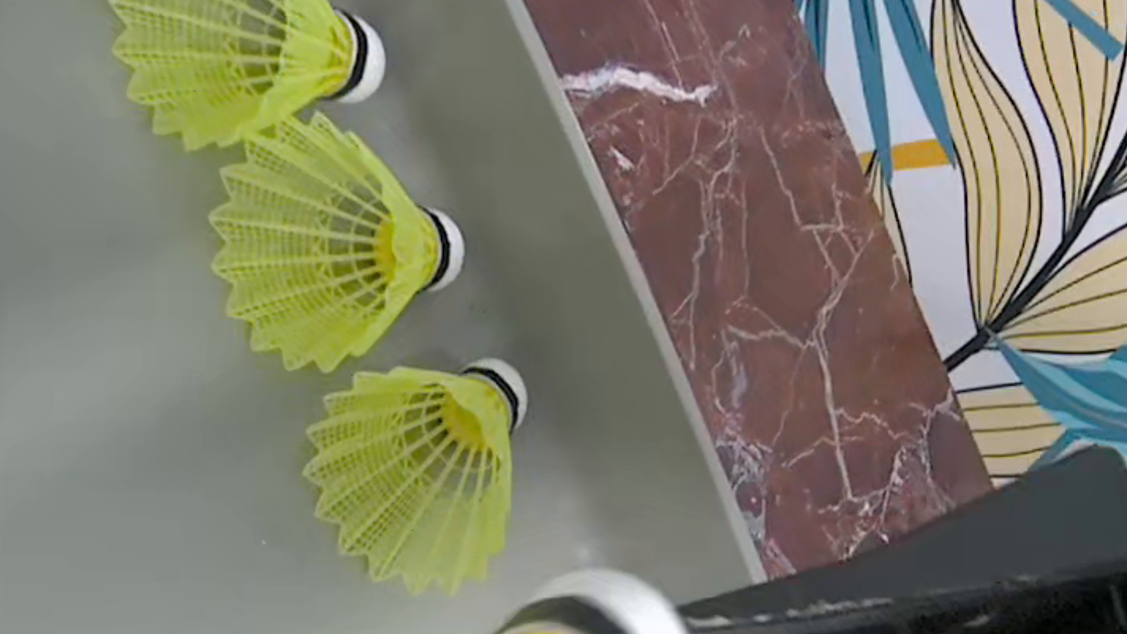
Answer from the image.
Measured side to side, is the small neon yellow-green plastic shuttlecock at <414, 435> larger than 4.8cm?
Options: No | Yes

Yes

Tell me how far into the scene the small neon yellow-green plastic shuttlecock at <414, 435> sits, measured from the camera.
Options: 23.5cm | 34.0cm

34.0cm

